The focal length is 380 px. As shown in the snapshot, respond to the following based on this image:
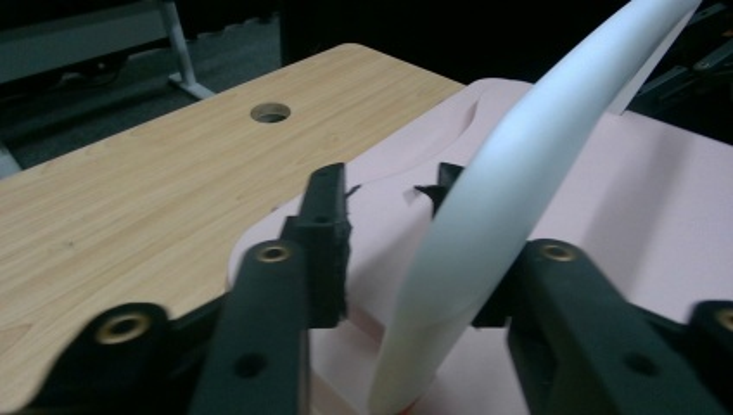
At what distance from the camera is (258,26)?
2386mm

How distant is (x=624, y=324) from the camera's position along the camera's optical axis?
0.189ft

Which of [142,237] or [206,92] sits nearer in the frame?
[142,237]

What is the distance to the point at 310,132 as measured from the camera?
444mm

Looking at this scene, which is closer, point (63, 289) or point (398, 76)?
point (63, 289)

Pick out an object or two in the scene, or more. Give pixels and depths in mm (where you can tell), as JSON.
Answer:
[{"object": "bench", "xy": [156, 189], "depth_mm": 360}, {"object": "box lid", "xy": [605, 225]}, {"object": "handle", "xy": [509, 199]}]

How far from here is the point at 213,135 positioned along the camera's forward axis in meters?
0.427

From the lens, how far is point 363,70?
56.8 cm

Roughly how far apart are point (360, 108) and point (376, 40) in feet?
2.967

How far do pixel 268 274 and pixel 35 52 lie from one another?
5.704 feet

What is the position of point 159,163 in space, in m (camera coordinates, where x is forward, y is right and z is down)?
(0.387, -0.214, -0.046)

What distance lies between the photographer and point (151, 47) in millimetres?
1963

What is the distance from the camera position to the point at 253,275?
2.79 inches

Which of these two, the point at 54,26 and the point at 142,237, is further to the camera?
the point at 54,26

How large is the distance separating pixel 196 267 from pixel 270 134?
194 mm

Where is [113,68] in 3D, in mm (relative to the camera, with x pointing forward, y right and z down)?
(1804, -1229, -676)

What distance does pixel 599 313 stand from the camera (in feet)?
0.198

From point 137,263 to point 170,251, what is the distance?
25 millimetres
